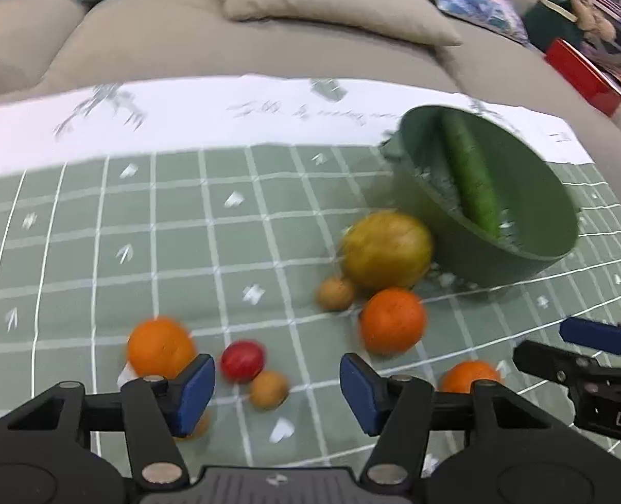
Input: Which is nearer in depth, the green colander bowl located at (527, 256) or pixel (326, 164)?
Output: I'd say the green colander bowl located at (527, 256).
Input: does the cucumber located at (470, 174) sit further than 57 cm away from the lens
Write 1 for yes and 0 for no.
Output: 0
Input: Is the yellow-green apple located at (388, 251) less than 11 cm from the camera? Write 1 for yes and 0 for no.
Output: 0
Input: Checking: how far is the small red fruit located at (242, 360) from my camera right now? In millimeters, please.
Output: Approximately 232 mm.
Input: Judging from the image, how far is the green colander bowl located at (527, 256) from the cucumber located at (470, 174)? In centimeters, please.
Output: Estimated: 11.6 cm.
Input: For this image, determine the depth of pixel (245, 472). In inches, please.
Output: Close to 2.3 in.
